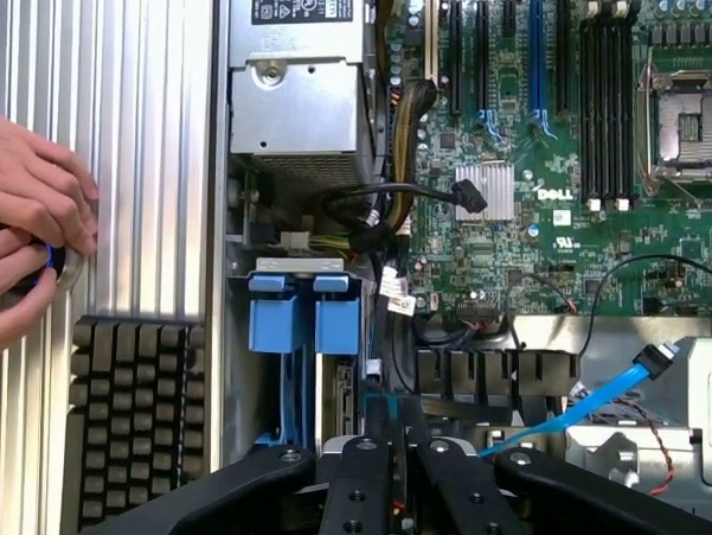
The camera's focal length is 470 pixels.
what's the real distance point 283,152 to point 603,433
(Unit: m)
0.244
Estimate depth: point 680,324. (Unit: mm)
358
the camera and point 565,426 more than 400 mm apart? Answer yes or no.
no
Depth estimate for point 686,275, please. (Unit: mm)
347
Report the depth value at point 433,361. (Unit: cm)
29.0
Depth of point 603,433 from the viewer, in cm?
27.3
